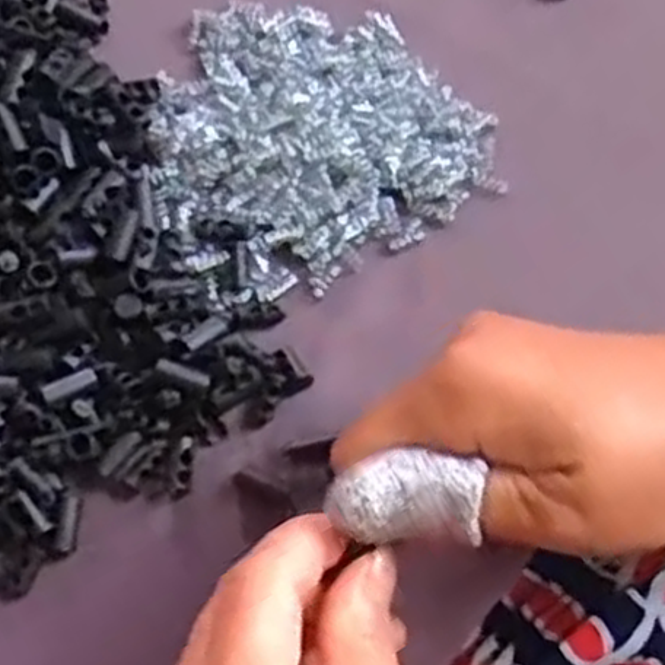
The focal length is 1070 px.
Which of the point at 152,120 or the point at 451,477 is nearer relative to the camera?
the point at 451,477

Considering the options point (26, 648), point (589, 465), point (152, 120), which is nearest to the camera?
point (589, 465)

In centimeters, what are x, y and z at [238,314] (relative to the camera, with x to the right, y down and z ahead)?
(-3.2, -0.6, 37.2)

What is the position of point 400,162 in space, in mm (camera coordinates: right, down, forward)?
(24, -60, 379)

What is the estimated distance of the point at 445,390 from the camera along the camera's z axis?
273 millimetres

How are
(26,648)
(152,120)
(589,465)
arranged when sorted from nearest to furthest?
1. (589,465)
2. (26,648)
3. (152,120)

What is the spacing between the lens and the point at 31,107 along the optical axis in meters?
0.377

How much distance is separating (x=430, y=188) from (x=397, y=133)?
0.023 metres

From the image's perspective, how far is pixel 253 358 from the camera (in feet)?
1.198

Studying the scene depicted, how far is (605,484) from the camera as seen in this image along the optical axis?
26.1 cm

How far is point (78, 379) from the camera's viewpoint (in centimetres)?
35.6

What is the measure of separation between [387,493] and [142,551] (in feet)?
0.396

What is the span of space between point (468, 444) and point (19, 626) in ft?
0.559

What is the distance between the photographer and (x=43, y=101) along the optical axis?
0.379 metres

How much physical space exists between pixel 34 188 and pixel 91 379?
2.75 inches

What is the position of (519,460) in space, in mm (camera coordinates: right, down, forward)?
(47, 32, 266)

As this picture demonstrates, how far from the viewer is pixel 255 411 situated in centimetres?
36.0

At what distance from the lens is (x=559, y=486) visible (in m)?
0.262

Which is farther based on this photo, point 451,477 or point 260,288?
point 260,288

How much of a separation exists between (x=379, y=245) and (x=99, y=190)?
0.324ft

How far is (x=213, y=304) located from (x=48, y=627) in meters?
0.120

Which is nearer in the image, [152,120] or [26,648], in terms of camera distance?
[26,648]

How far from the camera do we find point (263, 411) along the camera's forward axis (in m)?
0.360
